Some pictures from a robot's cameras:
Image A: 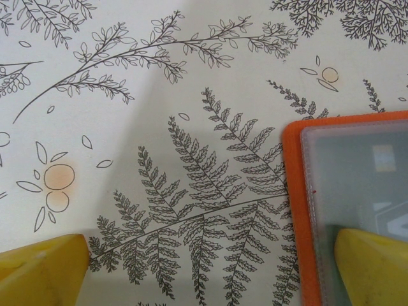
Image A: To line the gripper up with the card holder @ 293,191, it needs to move 33mm to the right.
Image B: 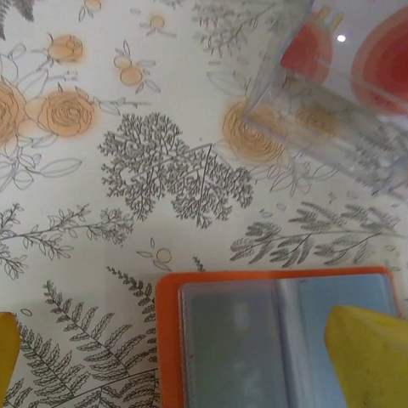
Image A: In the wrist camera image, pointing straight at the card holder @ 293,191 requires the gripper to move up.
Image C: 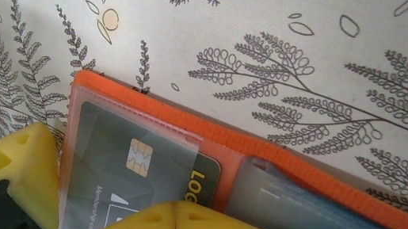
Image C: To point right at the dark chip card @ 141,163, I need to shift 11mm to the left and 9mm up.
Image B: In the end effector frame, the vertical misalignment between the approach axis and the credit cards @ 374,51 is 69mm up.
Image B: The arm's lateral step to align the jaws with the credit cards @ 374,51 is 102mm to the right.
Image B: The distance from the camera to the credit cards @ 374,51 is 163mm.
